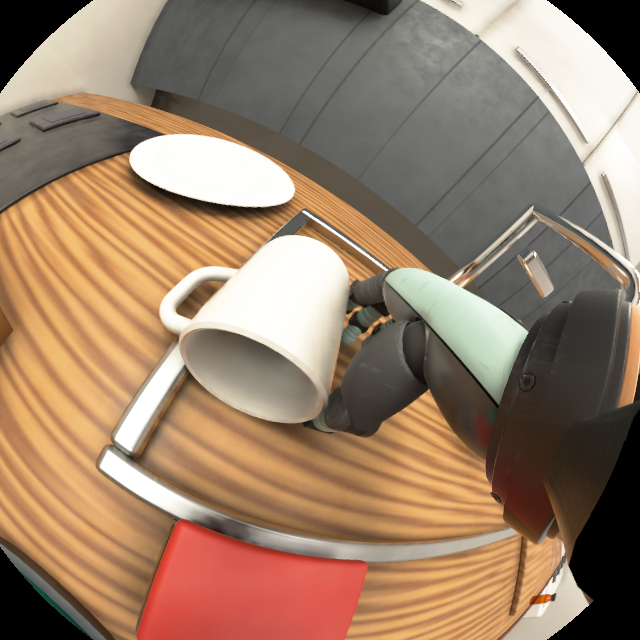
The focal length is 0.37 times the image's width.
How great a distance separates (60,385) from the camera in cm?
7.3

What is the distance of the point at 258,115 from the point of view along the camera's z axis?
0.547 meters

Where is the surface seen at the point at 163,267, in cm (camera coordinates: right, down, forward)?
(-12.6, -4.2, 15.9)

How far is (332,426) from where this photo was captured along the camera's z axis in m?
0.094

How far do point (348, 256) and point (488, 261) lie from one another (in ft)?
0.677

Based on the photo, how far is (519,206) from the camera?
1.703 feet

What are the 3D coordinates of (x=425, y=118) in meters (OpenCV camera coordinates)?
(0.303, -0.578, 0.455)

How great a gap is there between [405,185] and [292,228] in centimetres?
55.9

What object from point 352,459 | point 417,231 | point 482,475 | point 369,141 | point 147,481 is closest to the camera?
point 147,481

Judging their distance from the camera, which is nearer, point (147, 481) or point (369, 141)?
point (147, 481)

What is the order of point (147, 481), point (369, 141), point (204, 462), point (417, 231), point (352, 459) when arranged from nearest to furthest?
point (147, 481)
point (204, 462)
point (352, 459)
point (369, 141)
point (417, 231)

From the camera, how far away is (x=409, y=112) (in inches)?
17.98

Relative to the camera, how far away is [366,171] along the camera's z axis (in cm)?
61.9

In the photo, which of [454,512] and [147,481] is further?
[454,512]

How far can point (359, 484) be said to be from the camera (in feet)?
0.474

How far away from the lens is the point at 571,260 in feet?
1.743

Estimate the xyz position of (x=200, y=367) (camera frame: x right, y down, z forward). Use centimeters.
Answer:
(-6.9, 2.7, 12.2)

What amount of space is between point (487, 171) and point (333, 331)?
0.784 m

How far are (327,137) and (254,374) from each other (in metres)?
0.728

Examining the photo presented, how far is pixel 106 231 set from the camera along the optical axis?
0.456 feet

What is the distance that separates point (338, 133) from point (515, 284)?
83.9 centimetres

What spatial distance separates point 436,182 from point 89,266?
80.3 cm

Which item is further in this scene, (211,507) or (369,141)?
(369,141)
